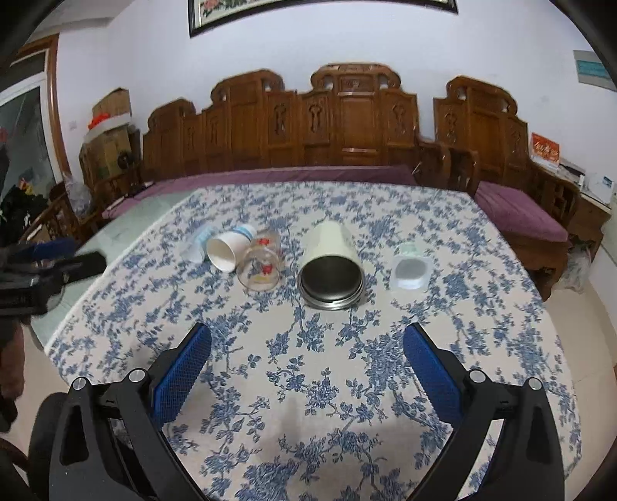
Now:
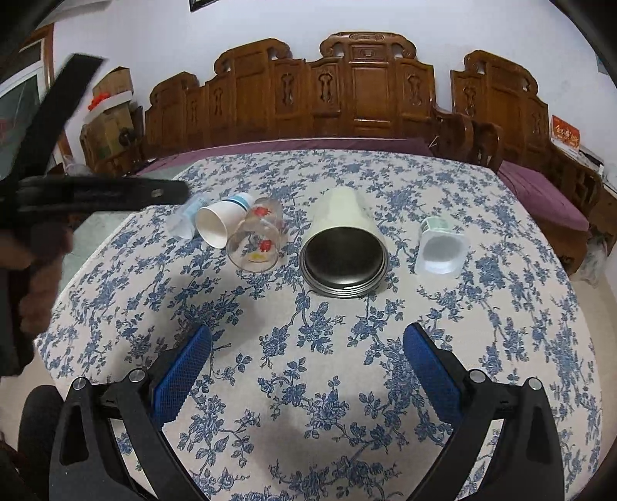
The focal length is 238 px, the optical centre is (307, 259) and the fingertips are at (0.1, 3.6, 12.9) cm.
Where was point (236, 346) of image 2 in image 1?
[247, 349]
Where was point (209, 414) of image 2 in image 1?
[227, 402]
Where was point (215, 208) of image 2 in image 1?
[225, 239]
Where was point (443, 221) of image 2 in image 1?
[413, 246]
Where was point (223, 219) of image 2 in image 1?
[232, 248]
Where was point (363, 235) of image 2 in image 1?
[346, 261]
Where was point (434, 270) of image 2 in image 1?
[405, 286]
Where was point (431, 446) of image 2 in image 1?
[406, 420]
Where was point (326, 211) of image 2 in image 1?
[317, 242]
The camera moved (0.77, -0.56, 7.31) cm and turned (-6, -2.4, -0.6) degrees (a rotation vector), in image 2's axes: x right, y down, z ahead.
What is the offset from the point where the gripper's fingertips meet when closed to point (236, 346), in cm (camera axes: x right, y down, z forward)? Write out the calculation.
In image 1: (247, 349)
Lens distortion: small
Corrected for the turn = (247, 349) rotated by (6, 2.4, 0.6) degrees = (259, 320)
Parallax in y = 320 - 346 = -26 px
Pixels from centre = 320 - 259 = 61 px
Depth = (focal length × move down - pixels from centre × move ahead) / parallax = (238 × (-0.56) - 61 × 7.31) / (-26) = (-133.28 - 445.91) / (-26) = -579.19 / (-26) = 22.3 cm
Right of the camera ≈ -7.2 cm
Down from the camera ≈ 8.8 cm
From the fingertips = (right, down, depth) - fingertips = (-7.2, 8.8, 22.3) - (0.1, 3.6, 12.9) = (-7.3, 5.2, 9.4) cm
Between the fingers? no
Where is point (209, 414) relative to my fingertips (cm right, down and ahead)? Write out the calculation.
In image 1: (227, 402)
Lens distortion: too large to triangulate
Depth ≈ 17.3 cm
Right of the camera ≈ -9.1 cm
Down from the camera ≈ 14.4 cm
From the fingertips = (right, down, depth) - fingertips = (-9.1, 14.4, 17.3) - (0.1, 3.6, 12.9) = (-9.2, 10.8, 4.4) cm
Between the fingers? no
